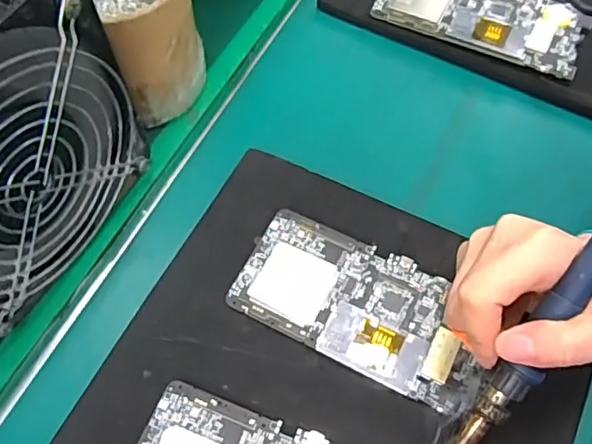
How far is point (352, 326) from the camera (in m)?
0.320
